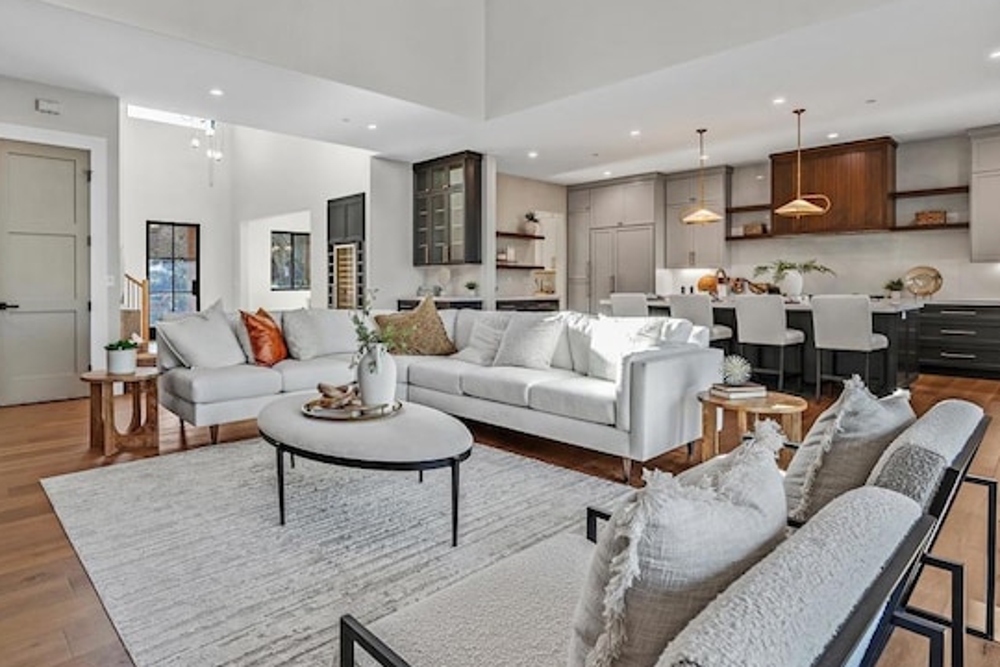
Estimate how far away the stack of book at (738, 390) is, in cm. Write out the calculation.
Endpoints: (710, 392), (767, 390)
Actual size ~ 31.1 cm
Apparent size = sqrt((767 - 710)**2 + (392 - 390)**2) = 57 px
Focal length ~ 580 px
Distance from the camera = focal length * actual size / apparent size = 580 * 31.1 / 57 = 316.5 cm
